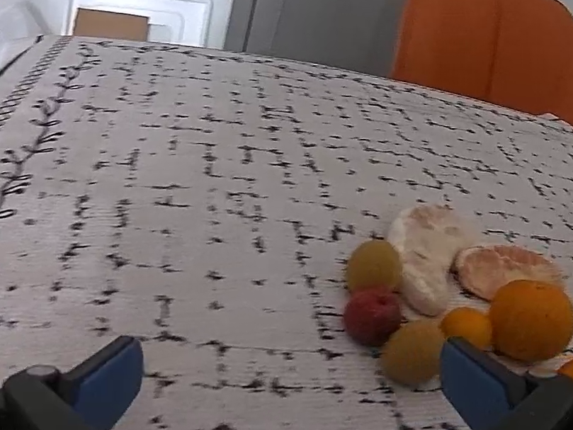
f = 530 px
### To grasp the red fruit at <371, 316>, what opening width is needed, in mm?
24 mm.

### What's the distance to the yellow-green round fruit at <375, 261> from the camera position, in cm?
23.8 cm.

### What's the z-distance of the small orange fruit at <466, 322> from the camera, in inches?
8.6 in.

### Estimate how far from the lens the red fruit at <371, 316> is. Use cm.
21.5 cm.

